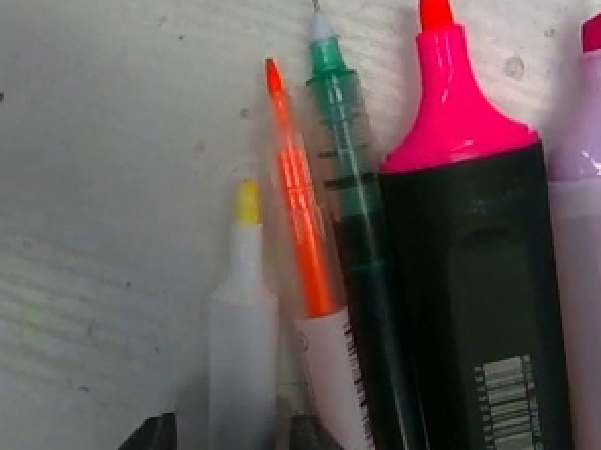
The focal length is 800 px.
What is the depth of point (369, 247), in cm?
13.8
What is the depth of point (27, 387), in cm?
15.6
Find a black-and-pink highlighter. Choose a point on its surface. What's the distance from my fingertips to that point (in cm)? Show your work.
Where the fingertips would meet: pixel (230, 406), depth ≈ 14.9 cm
Black-and-pink highlighter: pixel (481, 339), depth ≈ 13.6 cm
Ahead = object depth − fingertip depth = 13.6 − 14.9 = -1.3 cm
Right of the fingertips ≈ 4.3 cm
Down from the fingertips ≈ -1.3 cm
Distance = √(ahead² + right² + down²) = √((-1.3)² + 4.3² + (-1.3)²) = 4.7 cm
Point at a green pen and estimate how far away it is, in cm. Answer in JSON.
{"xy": [355, 237], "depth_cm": 13.9}
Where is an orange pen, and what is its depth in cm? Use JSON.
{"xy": [294, 196], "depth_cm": 14.0}
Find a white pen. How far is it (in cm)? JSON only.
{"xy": [239, 420], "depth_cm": 15.2}
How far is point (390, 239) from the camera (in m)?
0.139
